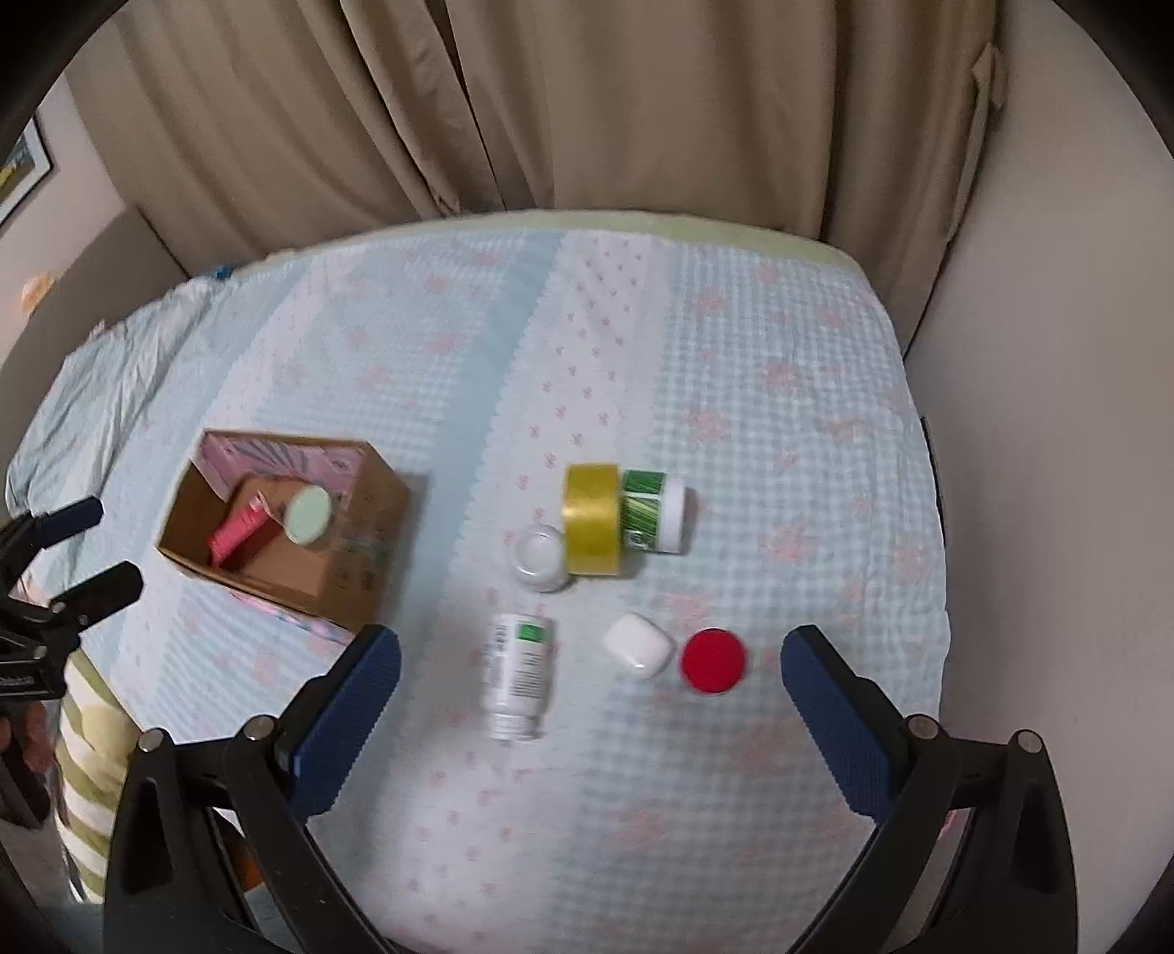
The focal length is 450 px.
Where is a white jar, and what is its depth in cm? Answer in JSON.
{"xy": [541, 558], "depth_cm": 38.9}
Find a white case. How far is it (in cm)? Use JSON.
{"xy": [639, 644], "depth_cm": 35.6}
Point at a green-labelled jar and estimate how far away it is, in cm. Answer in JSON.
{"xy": [654, 511], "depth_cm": 35.5}
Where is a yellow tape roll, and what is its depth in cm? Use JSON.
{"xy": [593, 518], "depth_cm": 33.6}
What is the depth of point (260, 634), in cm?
39.7
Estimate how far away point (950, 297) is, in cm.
51.8
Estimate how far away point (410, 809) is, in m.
0.310
